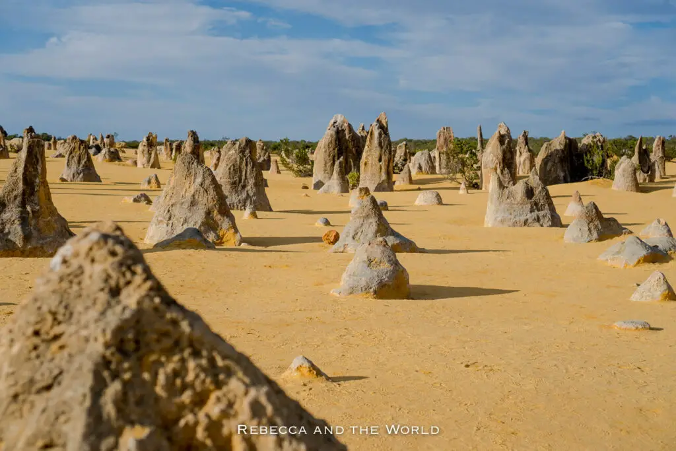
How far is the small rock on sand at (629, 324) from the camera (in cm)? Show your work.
Edges: (612, 325), (650, 325)
Physical span ≈ 31.0 cm
Span in the image = 650 - 612 = 38 px
Focal length ≈ 740 px
Distance = focal length · physical span / span in the image = 740 · 31.0 / 38 = 603.7 cm
